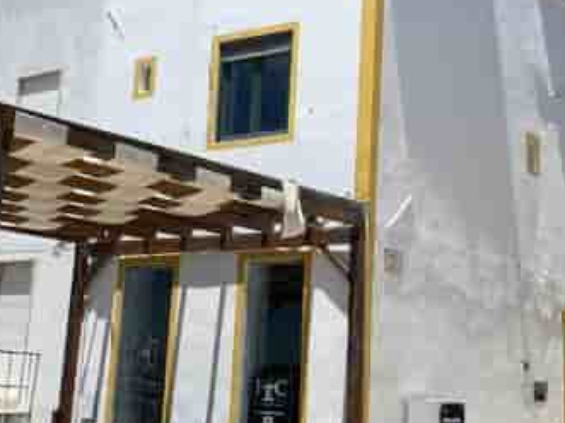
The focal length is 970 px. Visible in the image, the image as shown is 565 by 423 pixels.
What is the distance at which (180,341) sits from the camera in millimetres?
11539

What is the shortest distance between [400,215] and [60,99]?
578 centimetres

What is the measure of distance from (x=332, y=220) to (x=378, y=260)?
0.80 meters

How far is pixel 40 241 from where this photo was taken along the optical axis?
44.8ft

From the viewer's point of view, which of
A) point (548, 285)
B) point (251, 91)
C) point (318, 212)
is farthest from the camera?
point (548, 285)

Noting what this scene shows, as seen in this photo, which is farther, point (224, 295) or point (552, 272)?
point (552, 272)

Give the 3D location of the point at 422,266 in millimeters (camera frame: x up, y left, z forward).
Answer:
(-643, -1630, 11303)

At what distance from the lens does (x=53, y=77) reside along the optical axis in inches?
565

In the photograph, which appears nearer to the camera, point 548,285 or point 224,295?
point 224,295

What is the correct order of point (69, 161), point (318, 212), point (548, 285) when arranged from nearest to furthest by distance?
point (69, 161)
point (318, 212)
point (548, 285)

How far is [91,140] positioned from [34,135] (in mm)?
568

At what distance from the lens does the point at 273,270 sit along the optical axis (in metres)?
11.0

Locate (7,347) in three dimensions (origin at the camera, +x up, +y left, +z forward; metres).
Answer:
(-1.93, 3.91, 13.80)

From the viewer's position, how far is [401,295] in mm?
10884

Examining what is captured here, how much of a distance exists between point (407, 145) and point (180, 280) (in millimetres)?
3159

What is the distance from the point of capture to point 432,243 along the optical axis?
1156 cm

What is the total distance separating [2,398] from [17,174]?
5.57 m

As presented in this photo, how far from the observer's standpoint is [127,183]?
8.88 meters

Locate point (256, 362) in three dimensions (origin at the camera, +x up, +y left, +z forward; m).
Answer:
(-1.70, 0.29, 10.95)

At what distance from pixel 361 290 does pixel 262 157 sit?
2.24 m

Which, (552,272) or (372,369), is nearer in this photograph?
(372,369)

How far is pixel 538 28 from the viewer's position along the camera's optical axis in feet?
48.0

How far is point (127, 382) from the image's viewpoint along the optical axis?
12.0 m
